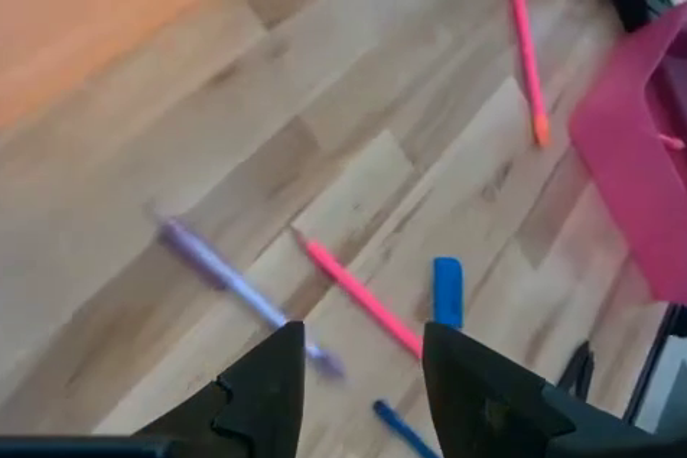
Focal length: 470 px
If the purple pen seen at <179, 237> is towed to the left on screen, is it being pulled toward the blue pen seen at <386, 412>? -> no
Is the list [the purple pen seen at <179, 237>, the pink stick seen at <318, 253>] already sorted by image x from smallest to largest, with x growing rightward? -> yes
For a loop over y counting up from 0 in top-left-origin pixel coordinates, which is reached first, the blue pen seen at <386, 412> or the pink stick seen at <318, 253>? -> the pink stick
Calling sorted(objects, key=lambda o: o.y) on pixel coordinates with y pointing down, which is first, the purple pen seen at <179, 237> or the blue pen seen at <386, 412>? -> the purple pen
